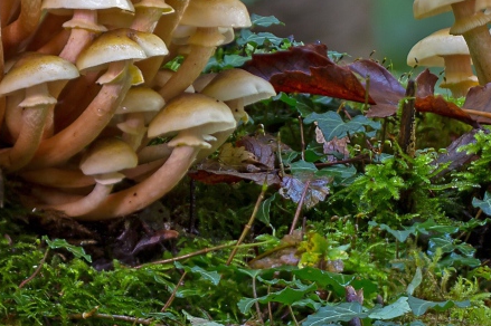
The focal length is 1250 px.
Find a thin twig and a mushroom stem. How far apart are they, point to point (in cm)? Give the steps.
Thin twig: pixel (248, 223), depth ≈ 48.5 cm
Mushroom stem: pixel (84, 125), depth ≈ 49.3 cm
Gap across the image ≈ 7.5 cm
Depth gap = 49.3 - 48.5 = 0.8 cm
Straight-line distance = √(gap across the image² + depth gap²) = √(7.5² + 0.8²) = 7.5 cm
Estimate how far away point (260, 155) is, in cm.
54.6
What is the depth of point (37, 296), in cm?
45.7
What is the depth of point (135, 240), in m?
0.517
